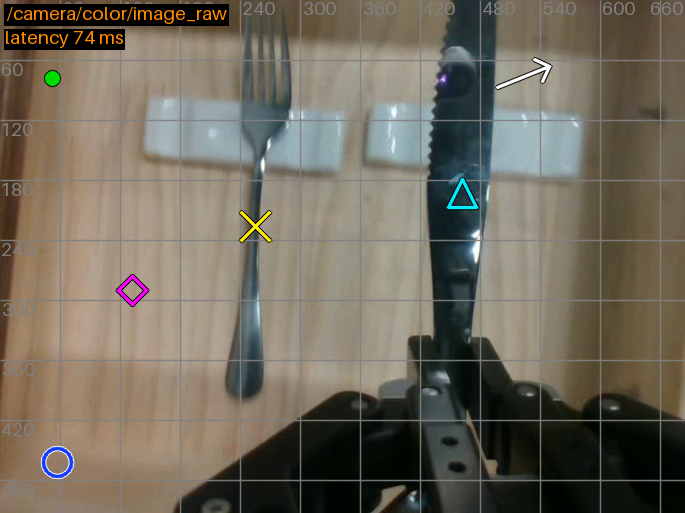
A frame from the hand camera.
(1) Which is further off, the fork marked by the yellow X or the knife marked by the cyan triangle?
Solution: the fork
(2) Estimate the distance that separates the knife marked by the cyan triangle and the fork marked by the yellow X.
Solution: around 8.5 in
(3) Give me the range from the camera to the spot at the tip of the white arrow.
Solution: around 14.0 in
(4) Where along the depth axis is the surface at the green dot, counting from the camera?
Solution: around 14.8 in
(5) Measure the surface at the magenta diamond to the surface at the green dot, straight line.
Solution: around 5.1 in
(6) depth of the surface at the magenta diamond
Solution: around 14.8 in
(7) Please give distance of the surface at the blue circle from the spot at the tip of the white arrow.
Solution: around 13.4 in
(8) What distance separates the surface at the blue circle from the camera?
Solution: around 13.8 in
